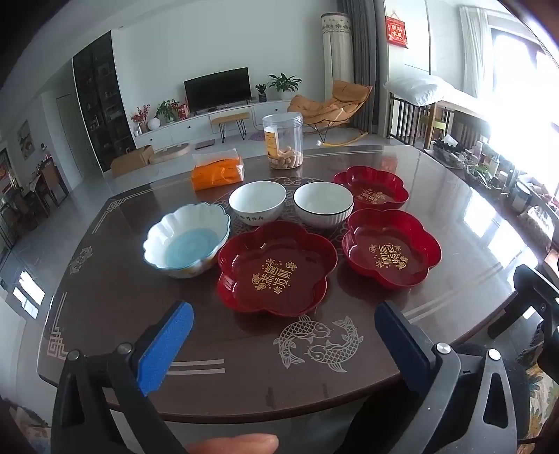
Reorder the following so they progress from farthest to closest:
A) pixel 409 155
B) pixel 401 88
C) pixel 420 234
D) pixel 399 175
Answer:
pixel 401 88
pixel 409 155
pixel 399 175
pixel 420 234

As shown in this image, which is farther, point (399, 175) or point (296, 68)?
point (296, 68)

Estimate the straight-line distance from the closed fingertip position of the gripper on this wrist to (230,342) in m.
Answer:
0.184

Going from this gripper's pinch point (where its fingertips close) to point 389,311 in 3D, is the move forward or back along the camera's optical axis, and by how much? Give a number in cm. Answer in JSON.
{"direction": "back", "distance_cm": 3.6}

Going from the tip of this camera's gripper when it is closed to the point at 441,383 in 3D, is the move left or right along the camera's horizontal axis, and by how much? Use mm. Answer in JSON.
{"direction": "right", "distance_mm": 54}

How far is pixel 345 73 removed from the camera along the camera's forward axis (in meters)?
2.060

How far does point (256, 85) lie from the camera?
91.76 inches

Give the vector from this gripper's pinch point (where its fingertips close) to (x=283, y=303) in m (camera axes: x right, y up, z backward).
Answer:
(0.002, -0.056, -0.168)

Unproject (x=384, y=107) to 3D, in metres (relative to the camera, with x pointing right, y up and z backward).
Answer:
(1.228, 1.596, -2.012)

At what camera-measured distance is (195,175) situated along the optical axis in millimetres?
538

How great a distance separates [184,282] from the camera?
0.341m

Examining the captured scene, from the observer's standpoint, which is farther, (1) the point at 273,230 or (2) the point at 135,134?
(2) the point at 135,134

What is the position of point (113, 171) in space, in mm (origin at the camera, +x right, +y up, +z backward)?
(-2376, 963, -2200)

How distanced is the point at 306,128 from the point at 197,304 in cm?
235.8

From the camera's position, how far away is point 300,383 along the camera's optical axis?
0.715 feet

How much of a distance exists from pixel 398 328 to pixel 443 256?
359mm

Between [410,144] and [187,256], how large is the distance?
2471 mm

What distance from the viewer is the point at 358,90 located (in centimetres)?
181.4

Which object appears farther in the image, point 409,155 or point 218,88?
point 218,88

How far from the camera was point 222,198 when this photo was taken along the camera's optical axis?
52.1cm

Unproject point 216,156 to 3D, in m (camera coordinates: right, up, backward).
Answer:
(-0.182, 0.228, -0.538)

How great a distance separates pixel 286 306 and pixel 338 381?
0.129 meters

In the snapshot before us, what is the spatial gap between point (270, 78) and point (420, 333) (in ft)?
10.324

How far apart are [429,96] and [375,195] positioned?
1691 millimetres

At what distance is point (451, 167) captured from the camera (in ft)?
2.463

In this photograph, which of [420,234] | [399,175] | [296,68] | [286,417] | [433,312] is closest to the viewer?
[286,417]

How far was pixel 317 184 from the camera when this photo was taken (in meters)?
0.426
